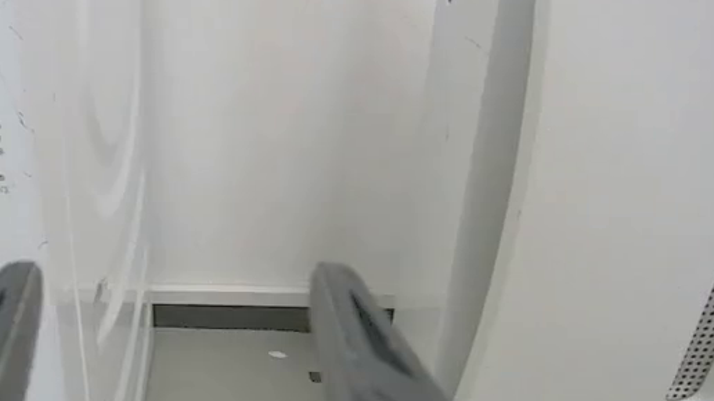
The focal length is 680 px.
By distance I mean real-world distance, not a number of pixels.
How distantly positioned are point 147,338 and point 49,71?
607 mm

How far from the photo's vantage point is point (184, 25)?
0.801 metres

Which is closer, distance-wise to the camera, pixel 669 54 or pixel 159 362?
pixel 669 54

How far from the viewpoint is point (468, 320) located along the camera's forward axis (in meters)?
0.634

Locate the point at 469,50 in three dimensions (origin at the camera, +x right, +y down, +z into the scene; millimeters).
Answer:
(82, -115, 576)

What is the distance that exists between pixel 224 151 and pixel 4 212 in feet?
1.850

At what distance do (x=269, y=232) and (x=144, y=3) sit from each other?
339mm

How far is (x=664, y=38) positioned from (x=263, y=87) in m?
0.459

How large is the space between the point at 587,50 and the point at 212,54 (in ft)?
1.499

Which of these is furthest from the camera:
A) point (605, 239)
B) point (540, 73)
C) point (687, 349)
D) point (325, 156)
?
point (325, 156)

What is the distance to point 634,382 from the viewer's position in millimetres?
631

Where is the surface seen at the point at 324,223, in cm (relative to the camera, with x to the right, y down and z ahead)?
(-4.4, 3.0, 93.4)

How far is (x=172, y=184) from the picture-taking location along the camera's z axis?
88.5 cm

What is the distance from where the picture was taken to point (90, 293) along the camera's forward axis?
1.441 feet

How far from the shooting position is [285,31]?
0.823 m

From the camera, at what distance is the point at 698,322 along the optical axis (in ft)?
1.986

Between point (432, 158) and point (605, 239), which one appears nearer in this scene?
point (605, 239)

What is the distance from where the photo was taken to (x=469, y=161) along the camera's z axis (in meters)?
0.576

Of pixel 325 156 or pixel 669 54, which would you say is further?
pixel 325 156

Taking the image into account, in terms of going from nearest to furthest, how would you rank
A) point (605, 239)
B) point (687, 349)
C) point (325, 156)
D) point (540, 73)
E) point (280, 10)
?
1. point (540, 73)
2. point (605, 239)
3. point (687, 349)
4. point (280, 10)
5. point (325, 156)

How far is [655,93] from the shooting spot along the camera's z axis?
515mm

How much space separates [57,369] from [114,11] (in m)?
0.330

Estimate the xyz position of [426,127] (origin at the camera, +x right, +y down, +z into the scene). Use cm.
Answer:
(6.1, -6.8, 68.9)
